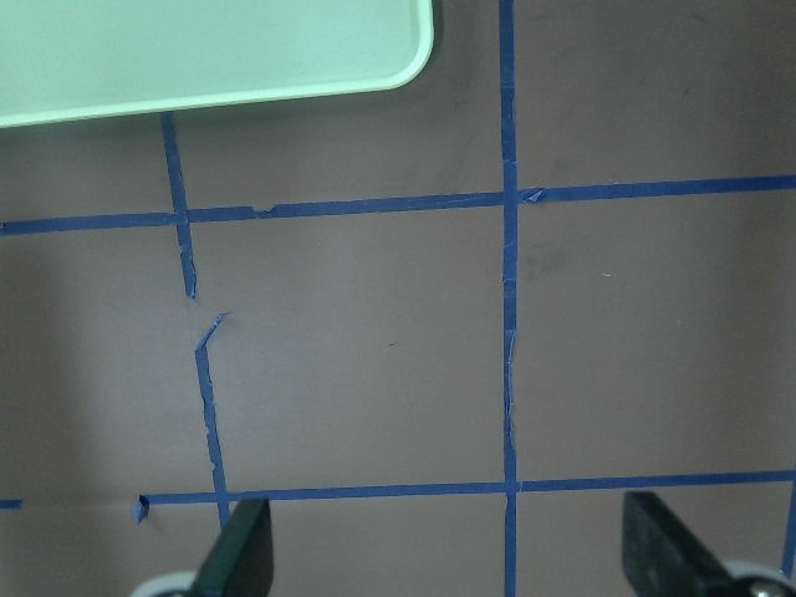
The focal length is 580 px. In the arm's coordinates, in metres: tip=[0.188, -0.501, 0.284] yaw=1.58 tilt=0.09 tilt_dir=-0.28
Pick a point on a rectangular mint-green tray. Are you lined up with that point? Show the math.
Rectangular mint-green tray: at (212, 57)
Where the gripper would land: (427, 306)
Offset right in the picture ≈ -0.145 m
Offset up in the picture ≈ 0.180 m
Picture right, in the arm's axes = (cos(yaw), sin(yaw)) = (cos(1.58), sin(1.58)) = (-0.009, 1.000)
Picture up, in the arm's axes = (-sin(yaw), cos(yaw)) = (-1.000, -0.009)
Move = offset right * picture right + offset up * picture up = -0.145 * (-0.009, 1.000) + 0.180 * (-1.000, -0.009) = (-0.179, -0.147) m
Goal = tip + move = (0.188, -0.501) + (-0.179, -0.147) = (0.009, -0.648) m
Distance to move = sqrt((-0.179)^2 + (-0.147)^2) = 0.232 m
Lined up (within 0.02 m)? 0.232 >= 0.02, so no
